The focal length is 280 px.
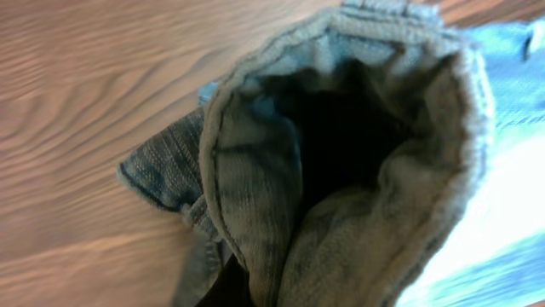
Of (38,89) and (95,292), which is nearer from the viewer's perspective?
(38,89)

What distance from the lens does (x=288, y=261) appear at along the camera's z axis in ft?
0.237

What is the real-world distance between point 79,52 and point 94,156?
8.1 cm

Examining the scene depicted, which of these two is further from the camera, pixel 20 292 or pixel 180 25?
pixel 20 292

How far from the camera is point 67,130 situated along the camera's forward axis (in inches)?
8.57

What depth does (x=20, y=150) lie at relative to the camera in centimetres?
21.9

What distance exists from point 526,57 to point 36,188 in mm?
395

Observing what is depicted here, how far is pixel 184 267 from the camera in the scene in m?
0.234

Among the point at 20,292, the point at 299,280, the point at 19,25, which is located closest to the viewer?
the point at 299,280

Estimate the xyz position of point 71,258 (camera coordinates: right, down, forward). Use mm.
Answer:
(-170, 88, 231)

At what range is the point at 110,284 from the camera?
0.235 meters

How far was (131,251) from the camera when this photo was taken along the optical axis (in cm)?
23.2

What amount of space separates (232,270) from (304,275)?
0.018m

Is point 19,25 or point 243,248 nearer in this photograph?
point 243,248

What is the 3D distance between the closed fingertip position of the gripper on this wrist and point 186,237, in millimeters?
158

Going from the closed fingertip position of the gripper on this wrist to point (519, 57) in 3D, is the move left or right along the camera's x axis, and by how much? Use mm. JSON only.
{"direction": "right", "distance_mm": 183}

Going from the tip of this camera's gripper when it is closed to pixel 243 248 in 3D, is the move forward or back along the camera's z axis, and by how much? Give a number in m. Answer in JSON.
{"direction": "back", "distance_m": 0.023}

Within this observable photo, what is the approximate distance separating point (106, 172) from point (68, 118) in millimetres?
51

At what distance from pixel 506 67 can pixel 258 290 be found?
240 mm

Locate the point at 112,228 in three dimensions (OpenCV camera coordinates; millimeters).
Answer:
(-134, 61, 229)

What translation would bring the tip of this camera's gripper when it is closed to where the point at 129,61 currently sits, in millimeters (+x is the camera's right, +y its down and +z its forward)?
(-111, -105, 117)

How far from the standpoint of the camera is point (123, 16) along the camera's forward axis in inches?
8.19

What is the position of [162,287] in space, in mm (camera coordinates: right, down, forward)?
(-96, 115, 237)

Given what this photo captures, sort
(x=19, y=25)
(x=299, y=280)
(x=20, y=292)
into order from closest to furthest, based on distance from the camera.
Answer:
(x=299, y=280)
(x=19, y=25)
(x=20, y=292)

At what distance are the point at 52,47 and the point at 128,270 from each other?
18.8 centimetres

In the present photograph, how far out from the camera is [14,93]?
21.3 centimetres

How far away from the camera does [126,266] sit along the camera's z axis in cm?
23.3
